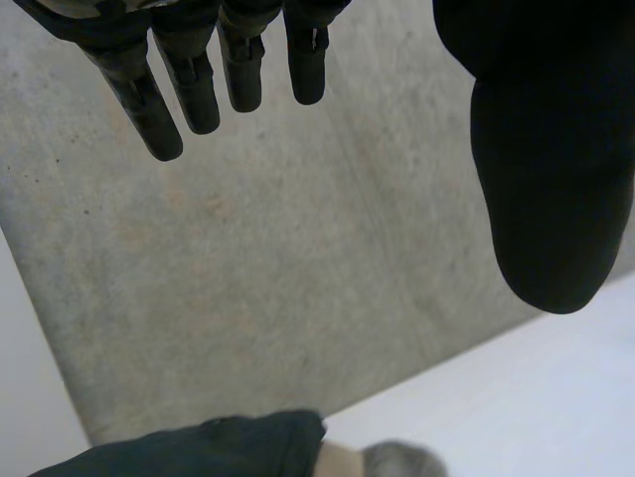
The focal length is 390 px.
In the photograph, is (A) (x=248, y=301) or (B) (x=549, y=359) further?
(A) (x=248, y=301)

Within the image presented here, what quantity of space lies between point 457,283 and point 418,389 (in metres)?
0.200

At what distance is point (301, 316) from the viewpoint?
2.183 feet

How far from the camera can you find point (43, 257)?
2.024ft

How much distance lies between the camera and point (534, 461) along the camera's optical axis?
1.239 ft

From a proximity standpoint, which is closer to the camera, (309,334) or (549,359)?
(549,359)

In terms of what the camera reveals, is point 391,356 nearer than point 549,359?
No

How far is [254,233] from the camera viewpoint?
2.169 feet

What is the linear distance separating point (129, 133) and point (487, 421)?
673 mm

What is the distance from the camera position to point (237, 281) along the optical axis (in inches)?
25.75

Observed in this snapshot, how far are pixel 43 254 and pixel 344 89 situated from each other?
1.868 ft

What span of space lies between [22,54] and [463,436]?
2.802 feet

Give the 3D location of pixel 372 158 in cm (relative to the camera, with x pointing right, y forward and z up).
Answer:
(9.7, 69.4, 14.2)

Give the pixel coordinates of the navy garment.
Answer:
(220, 448)

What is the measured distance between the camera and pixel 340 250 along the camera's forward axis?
0.679 meters

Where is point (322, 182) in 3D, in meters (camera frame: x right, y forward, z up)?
(0.008, 0.680, 0.098)

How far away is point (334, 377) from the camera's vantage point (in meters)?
0.669

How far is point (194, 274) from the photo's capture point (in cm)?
64.6
